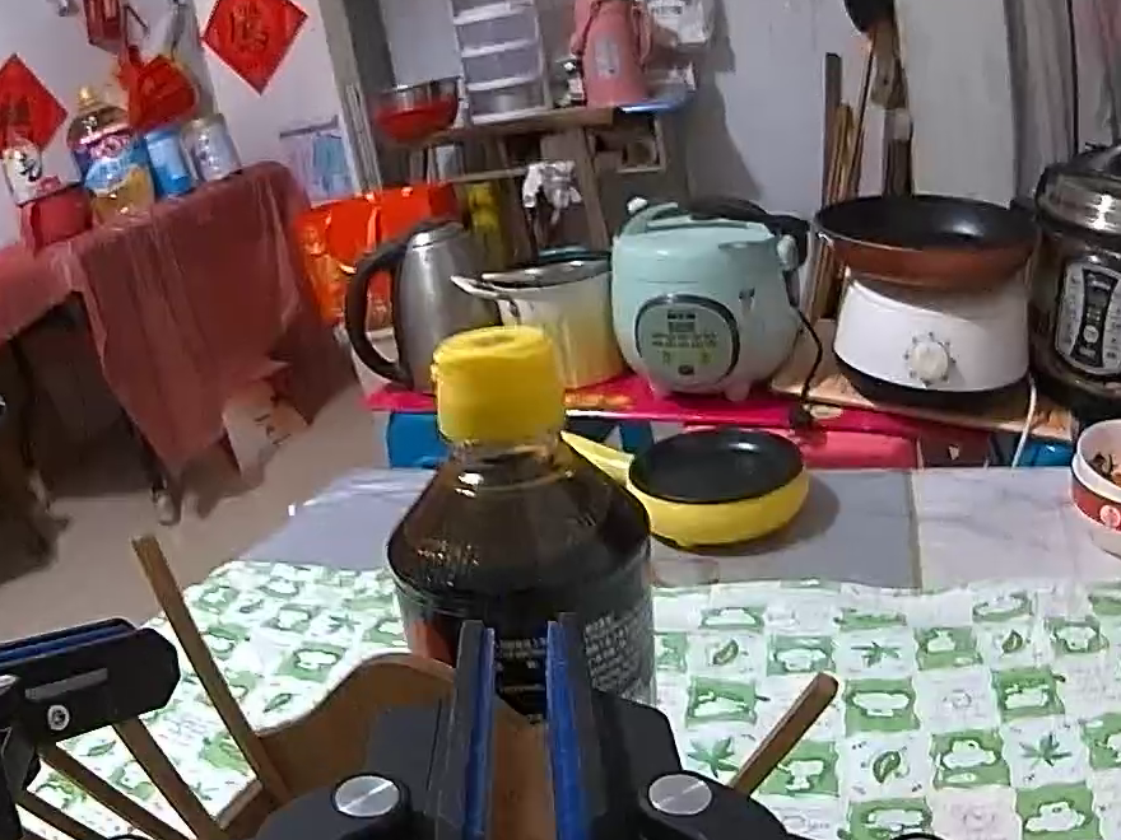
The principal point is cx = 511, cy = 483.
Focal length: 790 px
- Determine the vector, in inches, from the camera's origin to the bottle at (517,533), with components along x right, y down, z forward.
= [0.0, 0.9, 7.9]
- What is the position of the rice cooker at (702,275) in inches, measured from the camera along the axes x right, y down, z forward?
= [7.8, -7.0, 31.8]
